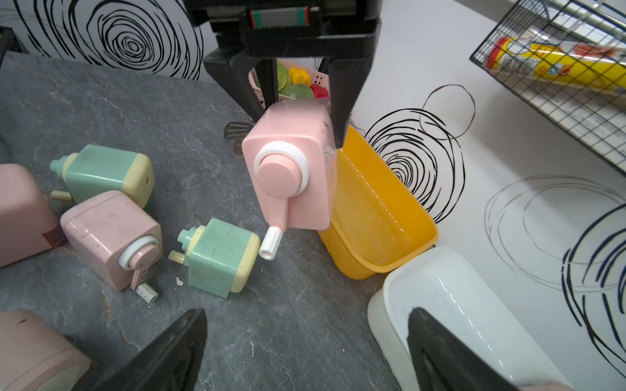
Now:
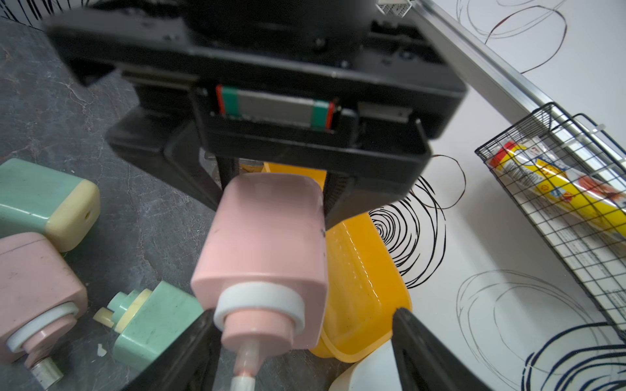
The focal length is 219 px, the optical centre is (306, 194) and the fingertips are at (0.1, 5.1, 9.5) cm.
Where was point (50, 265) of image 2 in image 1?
[133, 209]
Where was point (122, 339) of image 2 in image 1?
[193, 255]
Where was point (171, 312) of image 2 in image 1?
[224, 236]
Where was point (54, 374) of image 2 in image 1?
[152, 292]
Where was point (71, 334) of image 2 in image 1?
[156, 271]
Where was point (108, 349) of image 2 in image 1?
[183, 280]
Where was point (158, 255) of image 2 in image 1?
[205, 215]
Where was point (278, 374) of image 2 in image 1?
[322, 295]
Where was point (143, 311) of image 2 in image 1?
[204, 236]
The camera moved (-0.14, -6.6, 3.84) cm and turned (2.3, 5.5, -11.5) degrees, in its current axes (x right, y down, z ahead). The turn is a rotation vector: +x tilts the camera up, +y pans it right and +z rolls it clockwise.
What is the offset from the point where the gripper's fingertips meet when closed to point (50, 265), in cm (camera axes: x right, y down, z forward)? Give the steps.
Match in image 1: (133, 209)
Lens distortion: small
Without the rotation = (133, 209) rotated by (-2.3, -5.5, 11.5) degrees = (96, 179)
Disparity in y = 179 − 265 = -86 px
Pixels from centre = 179 − 194 = -15 px
Depth = (focal length × move down − pixels from centre × move ahead) ÷ disparity = (219 × (-6.6) − (-15) × 3.84) ÷ (-86) = (-1445.4 − (-57.6)) ÷ (-86) = -1387.8 ÷ (-86) = 16.1 cm
Right of the camera ≈ -18.9 cm
Down from the camera ≈ 4.9 cm
From the fingertips = (right, down, depth) − fingertips = (-18.9, 4.9, 16.1) − (0.1, 5.1, 9.5) = (-19.0, -0.2, 6.6) cm
Would the fingertips close on that exact spot? no
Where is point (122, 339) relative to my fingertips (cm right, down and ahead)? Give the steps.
Match in image 1: (193, 255)
Lens distortion: small
Without the rotation = (193, 255) rotated by (-2.3, -5.5, 11.5) degrees = (152, 241)
Disparity in y = 241 − 339 = -98 px
Pixels from centre = 241 − 194 = 47 px
Depth = (focal length × move down − pixels from centre × move ahead) ÷ disparity = (219 × (-6.6) − 47 × 3.84) ÷ (-98) = (-1445.4 − 180.48) ÷ (-98) = -1625.88 ÷ (-98) = 16.6 cm
Right of the camera ≈ -14.0 cm
Down from the camera ≈ 10.3 cm
From the fingertips = (right, down, depth) − fingertips = (-14.0, 10.3, 16.6) − (0.1, 5.1, 9.5) = (-14.1, 5.2, 7.1) cm
Would the fingertips close on that exact spot? no
